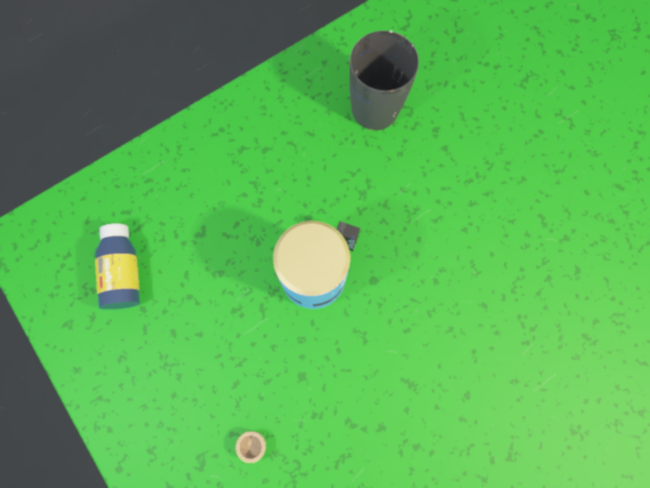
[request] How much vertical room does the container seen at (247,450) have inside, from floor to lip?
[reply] About 1.4 cm.
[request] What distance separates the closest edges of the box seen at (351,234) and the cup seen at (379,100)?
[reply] About 13.3 cm.
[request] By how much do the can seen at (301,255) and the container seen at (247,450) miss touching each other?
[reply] About 14.2 cm.
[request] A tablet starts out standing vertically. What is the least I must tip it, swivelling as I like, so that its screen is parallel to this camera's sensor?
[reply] About 76°.
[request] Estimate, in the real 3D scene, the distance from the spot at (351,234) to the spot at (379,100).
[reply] About 14.8 cm.
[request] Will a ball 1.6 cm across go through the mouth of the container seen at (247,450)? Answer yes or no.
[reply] Yes.
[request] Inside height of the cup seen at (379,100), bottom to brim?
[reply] About 10.1 cm.
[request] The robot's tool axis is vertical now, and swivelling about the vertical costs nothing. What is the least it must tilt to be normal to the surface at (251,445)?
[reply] About 0°.
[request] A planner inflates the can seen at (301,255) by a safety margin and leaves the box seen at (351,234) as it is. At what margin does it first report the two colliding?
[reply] About 0.8 cm.
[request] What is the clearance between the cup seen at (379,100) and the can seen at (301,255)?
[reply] About 15.4 cm.
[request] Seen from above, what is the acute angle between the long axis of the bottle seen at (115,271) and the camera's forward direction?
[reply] About 10°.
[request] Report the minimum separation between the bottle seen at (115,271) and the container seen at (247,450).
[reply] About 18.3 cm.
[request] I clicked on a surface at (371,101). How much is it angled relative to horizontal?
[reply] About 88°.
